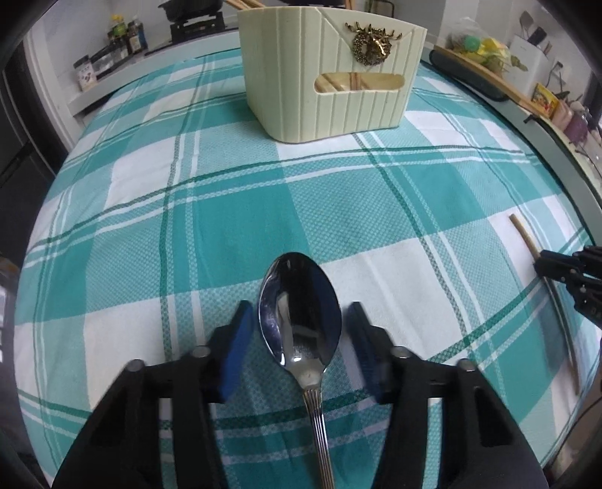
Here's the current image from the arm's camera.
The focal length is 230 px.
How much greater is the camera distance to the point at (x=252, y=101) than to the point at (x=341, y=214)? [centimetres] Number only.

5.3

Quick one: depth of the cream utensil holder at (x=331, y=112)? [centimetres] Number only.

17.3

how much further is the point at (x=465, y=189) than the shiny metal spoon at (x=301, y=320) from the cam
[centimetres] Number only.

6.8

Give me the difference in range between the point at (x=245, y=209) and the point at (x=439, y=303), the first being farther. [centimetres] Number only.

3.3

